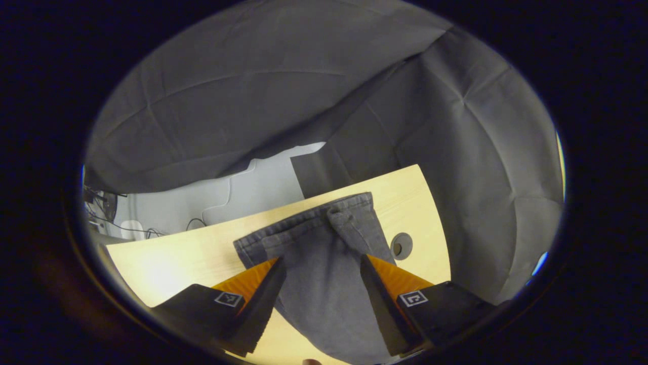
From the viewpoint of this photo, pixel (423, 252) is 0.273 m away.
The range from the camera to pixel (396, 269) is 0.103 m.
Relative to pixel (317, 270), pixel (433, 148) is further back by 0.310 m.
